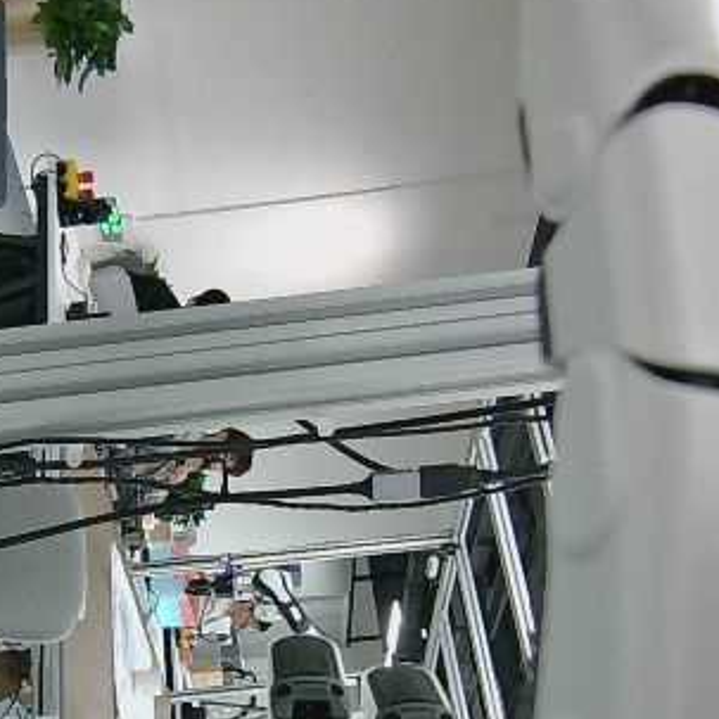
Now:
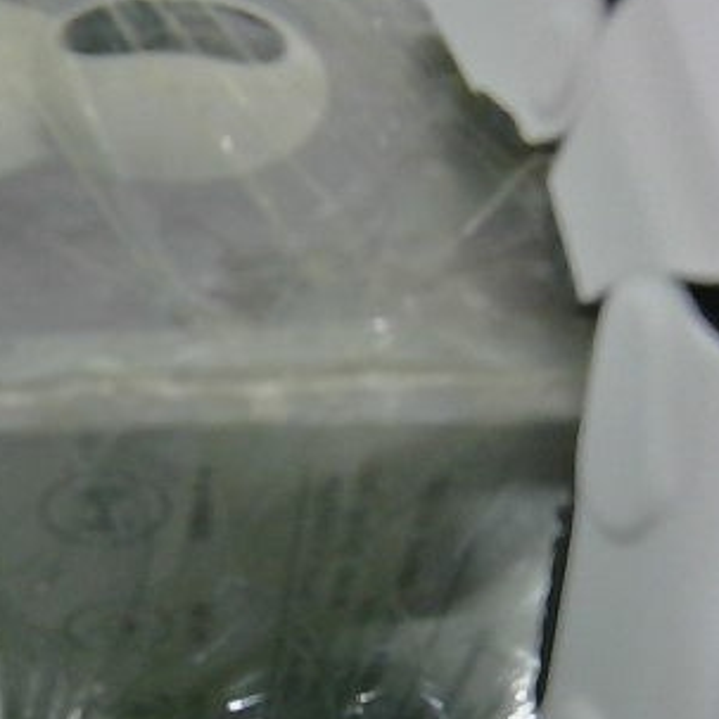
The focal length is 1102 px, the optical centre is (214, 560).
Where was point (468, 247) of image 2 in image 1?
out of view
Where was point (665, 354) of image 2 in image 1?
moved
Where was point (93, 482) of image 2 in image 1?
out of view
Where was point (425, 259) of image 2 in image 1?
out of view
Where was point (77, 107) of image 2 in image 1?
out of view
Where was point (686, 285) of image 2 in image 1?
moved
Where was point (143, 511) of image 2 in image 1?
out of view
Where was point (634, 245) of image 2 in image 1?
moved
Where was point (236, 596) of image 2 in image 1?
out of view
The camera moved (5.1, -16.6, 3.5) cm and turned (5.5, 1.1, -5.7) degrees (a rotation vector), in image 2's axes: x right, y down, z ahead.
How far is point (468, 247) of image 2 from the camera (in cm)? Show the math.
Same point in image 1: out of view, so can't triangulate
Depth by eye ~ 15.0 cm
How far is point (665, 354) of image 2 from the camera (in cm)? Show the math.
Same point in image 1: it moved, so can't triangulate
Depth by eye ~ 11.1 cm
